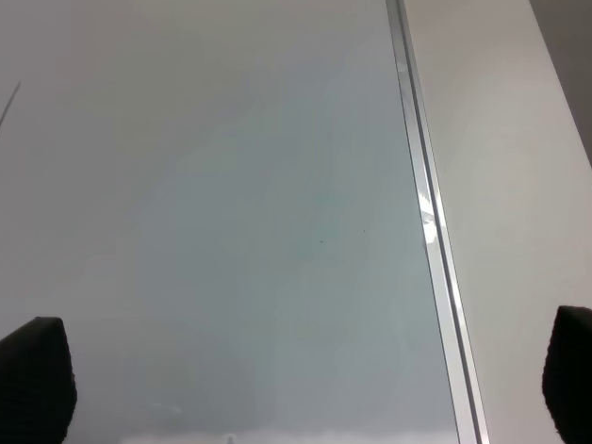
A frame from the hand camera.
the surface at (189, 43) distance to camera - 0.56 meters
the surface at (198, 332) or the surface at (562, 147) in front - The surface at (198, 332)
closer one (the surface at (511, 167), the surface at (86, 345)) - The surface at (86, 345)
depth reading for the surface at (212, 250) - 0.43 meters
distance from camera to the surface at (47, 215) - 0.44 meters
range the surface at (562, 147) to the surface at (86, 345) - 0.42 meters
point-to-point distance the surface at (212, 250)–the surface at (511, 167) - 0.26 meters
